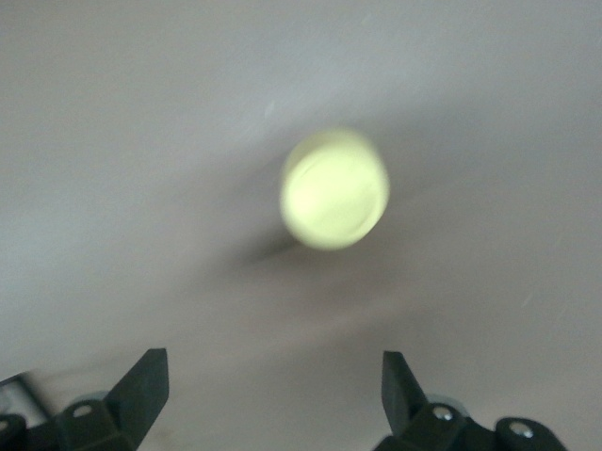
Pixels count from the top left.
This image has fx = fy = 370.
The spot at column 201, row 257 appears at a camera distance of 30.9 centimeters.
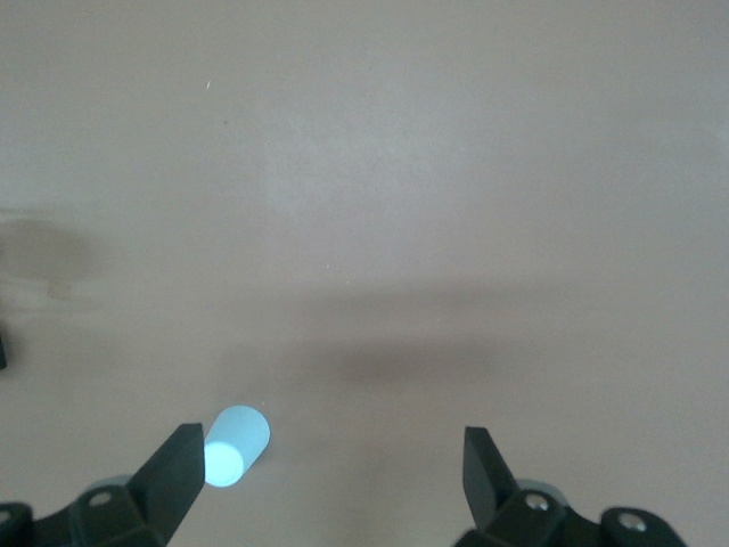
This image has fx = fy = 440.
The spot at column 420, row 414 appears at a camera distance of 58.1 centimeters.
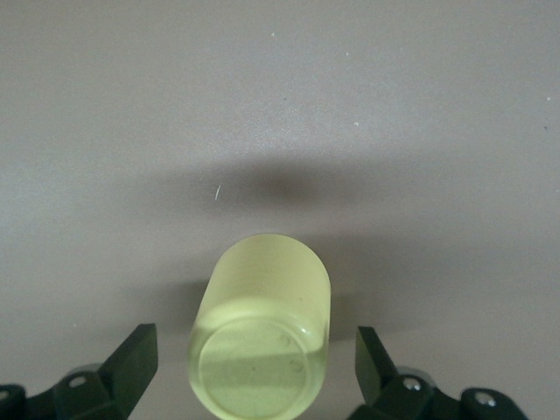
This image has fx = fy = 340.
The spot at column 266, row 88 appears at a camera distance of 19.9 centimeters.
